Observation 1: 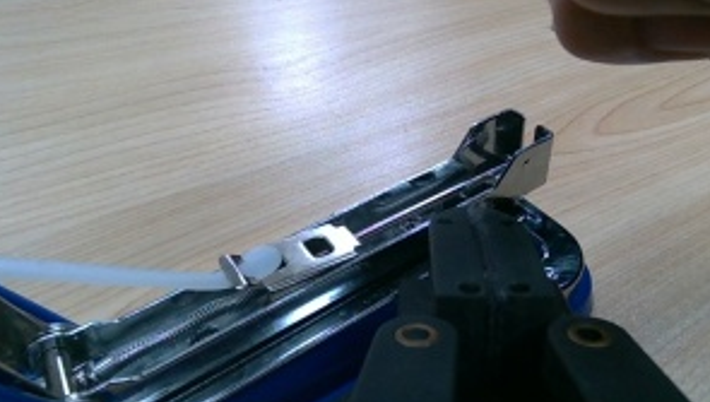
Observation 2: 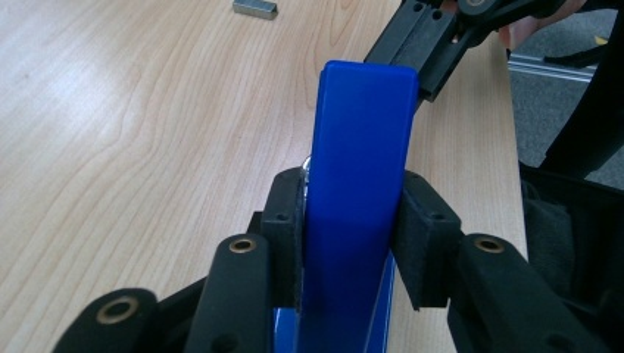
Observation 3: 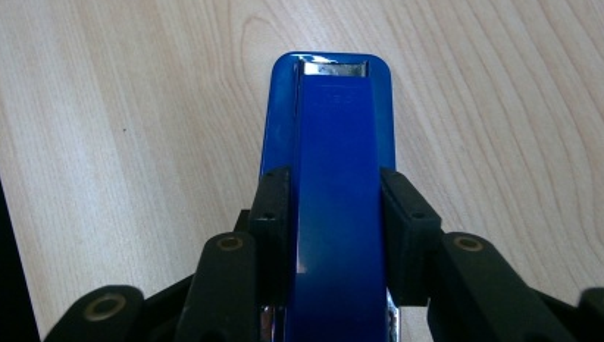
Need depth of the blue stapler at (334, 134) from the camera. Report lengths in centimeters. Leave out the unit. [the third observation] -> 9.2
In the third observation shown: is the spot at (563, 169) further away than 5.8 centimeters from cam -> Yes
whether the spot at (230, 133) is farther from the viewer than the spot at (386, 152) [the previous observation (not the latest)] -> Yes
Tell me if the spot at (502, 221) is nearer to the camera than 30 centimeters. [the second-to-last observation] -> Yes
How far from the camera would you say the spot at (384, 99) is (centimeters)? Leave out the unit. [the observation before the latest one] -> 6.9
